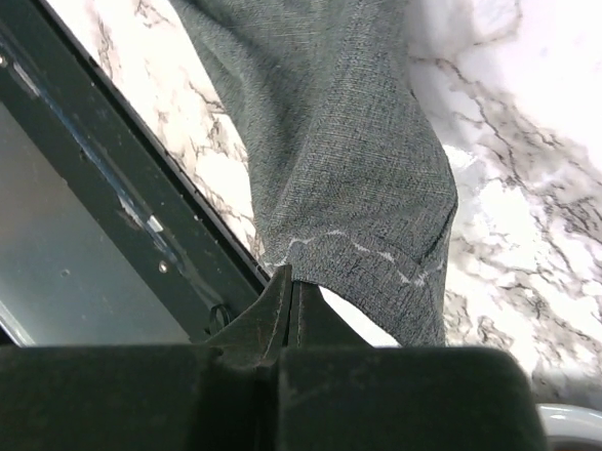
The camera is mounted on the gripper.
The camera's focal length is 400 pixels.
farthest of the surface at (518, 5) and the surface at (135, 200) = The surface at (135, 200)
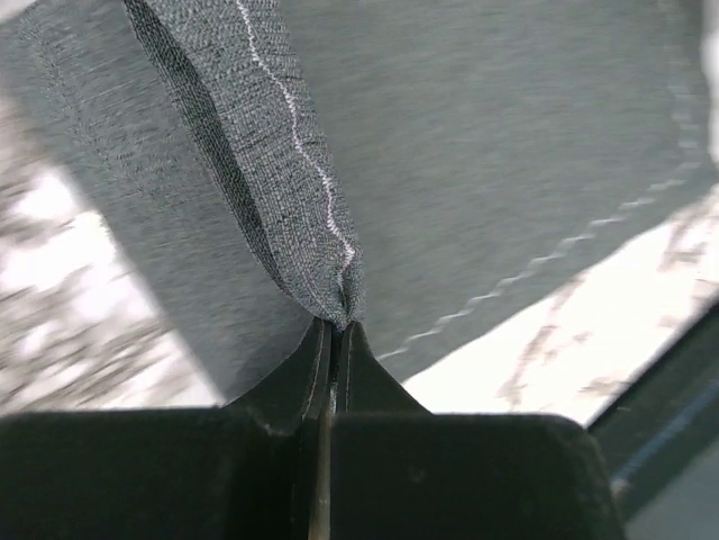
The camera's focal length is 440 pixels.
farthest of the surface at (71, 377) and the surface at (373, 487) = The surface at (71, 377)
